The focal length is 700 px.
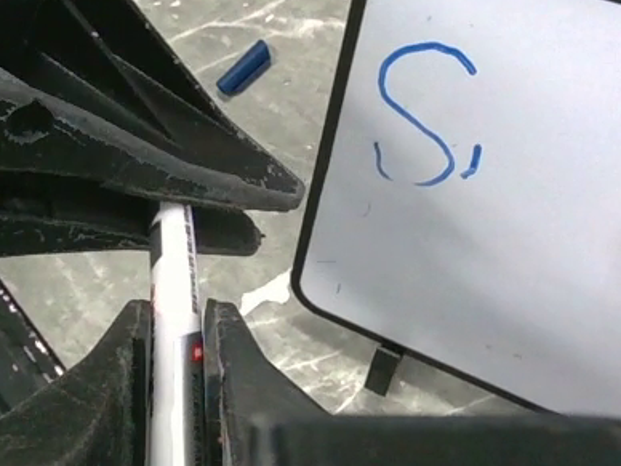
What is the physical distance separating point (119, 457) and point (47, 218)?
0.072 meters

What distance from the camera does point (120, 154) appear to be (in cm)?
14.1

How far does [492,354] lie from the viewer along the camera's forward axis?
36.3cm

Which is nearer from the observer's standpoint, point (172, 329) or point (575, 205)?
point (172, 329)

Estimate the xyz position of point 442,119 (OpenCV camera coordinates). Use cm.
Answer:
(5.2, -4.6, 29.2)

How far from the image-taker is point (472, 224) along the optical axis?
1.046ft

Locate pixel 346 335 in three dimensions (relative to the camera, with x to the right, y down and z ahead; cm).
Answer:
(1.9, 6.0, 41.1)

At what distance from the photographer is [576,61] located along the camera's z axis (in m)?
0.259

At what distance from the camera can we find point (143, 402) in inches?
4.59

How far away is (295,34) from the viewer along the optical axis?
18.14 inches

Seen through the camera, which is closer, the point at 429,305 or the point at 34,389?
the point at 429,305

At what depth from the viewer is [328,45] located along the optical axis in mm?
457

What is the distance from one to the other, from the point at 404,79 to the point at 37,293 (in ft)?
0.896

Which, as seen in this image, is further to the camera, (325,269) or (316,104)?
(316,104)

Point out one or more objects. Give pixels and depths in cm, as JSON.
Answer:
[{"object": "white marker", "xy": [172, 271], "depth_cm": 14.0}, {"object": "blue cap", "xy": [247, 68], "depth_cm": 44.7}]

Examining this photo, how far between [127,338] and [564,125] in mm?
210

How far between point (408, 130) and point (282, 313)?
0.158 metres

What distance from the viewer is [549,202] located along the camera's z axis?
0.298 metres
